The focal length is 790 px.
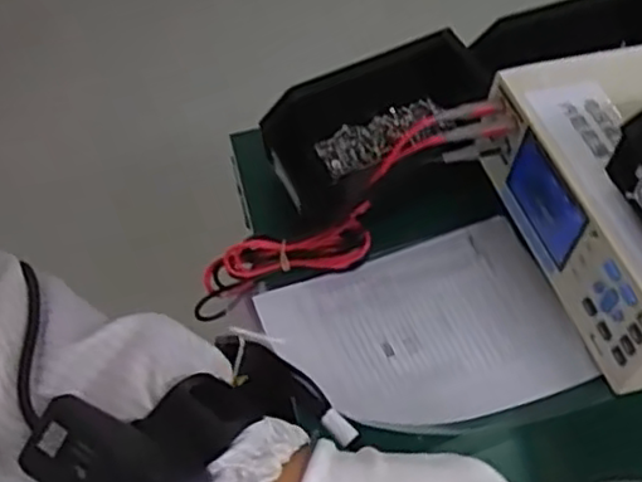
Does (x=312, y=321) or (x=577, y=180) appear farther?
(x=312, y=321)

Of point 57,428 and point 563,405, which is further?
point 563,405

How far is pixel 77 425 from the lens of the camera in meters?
0.295

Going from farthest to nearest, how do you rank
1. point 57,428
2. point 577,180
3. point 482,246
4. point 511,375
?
point 482,246, point 511,375, point 577,180, point 57,428

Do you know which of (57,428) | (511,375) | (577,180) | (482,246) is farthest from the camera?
(482,246)

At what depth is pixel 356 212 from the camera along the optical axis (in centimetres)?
56.6

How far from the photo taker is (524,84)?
1.741 ft

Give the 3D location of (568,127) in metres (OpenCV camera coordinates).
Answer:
(0.159, -0.073, 0.507)

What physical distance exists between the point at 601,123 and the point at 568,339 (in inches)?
6.01

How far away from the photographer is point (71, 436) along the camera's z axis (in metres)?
0.290

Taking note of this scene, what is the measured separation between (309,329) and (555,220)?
0.622 feet

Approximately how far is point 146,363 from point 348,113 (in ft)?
1.219

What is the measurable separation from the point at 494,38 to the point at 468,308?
0.240 m

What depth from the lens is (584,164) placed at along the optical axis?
0.491 m

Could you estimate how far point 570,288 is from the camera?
0.505 meters

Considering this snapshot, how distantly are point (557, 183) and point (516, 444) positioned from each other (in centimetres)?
17.2

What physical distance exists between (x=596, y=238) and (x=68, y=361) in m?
0.308

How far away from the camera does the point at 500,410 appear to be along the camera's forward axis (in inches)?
20.83

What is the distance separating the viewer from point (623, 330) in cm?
46.1

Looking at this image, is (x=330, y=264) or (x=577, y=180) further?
(x=330, y=264)

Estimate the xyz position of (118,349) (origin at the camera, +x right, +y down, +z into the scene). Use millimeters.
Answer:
(-88, 47, 344)

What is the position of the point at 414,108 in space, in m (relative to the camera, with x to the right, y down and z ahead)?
(0.082, -0.116, 0.691)

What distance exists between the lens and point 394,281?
59.5 centimetres
